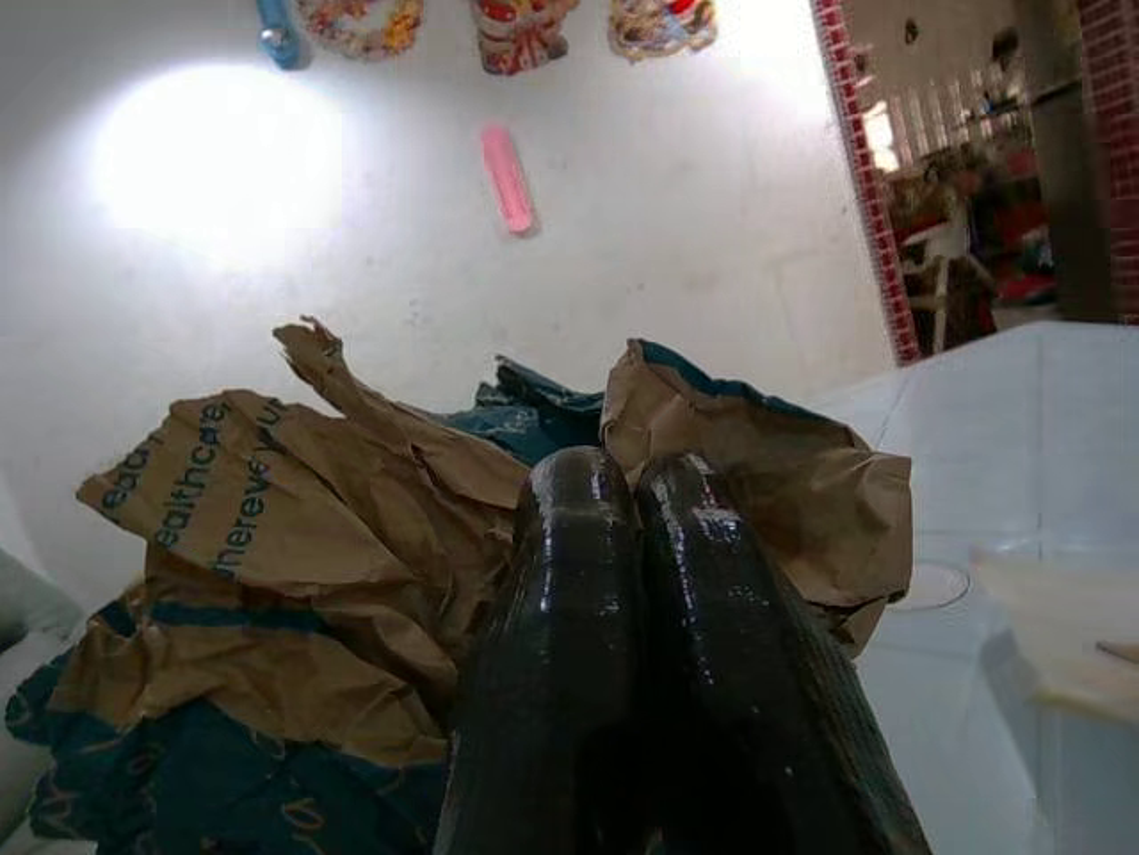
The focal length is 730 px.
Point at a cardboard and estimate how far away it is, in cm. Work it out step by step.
Position in the image: (824, 499)
Edges: (625, 354), (908, 579)
Apparent size = √((908 − 625)² + (579 − 354)²) = 362 px
Physical size ≈ 5.2 cm
Distance from the camera = focal length × physical size / apparent size = 730 × 5.2 / 362 = 10.5 cm
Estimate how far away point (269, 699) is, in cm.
9.4
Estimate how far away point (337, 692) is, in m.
0.094
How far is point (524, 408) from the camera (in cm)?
12.4
